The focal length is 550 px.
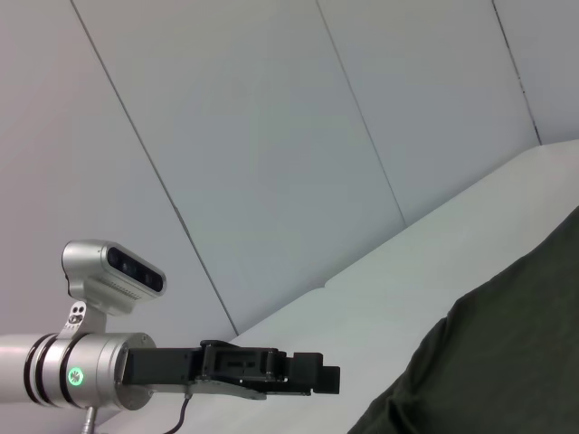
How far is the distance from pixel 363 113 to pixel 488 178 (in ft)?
0.978

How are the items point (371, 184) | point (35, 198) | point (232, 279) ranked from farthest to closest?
point (371, 184), point (232, 279), point (35, 198)

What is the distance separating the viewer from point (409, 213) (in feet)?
3.479

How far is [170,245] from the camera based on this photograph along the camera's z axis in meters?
0.845

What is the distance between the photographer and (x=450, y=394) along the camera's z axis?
1.588 ft

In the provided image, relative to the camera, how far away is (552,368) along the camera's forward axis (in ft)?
1.511

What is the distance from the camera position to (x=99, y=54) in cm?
79.2

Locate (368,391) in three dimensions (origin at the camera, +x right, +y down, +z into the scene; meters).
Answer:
(0.074, 0.172, 0.552)

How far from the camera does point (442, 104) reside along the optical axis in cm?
108.8

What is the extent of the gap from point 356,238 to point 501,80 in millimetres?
474

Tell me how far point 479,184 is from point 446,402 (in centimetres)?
69.0

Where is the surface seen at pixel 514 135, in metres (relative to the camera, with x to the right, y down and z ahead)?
(0.466, -0.180, 1.172)

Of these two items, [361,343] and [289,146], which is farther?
[289,146]

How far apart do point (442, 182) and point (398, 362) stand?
59.4 centimetres

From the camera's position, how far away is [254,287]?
0.910 m

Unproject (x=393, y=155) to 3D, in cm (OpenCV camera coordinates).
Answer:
(18.9, -12.4, 104.1)

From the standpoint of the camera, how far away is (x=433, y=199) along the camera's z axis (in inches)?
42.81

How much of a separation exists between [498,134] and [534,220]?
16.48 inches

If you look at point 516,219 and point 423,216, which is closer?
point 516,219

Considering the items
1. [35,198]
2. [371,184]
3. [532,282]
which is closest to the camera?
[532,282]

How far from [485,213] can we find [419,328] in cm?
34.9

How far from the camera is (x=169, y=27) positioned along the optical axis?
2.748ft

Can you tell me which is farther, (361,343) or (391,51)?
(391,51)
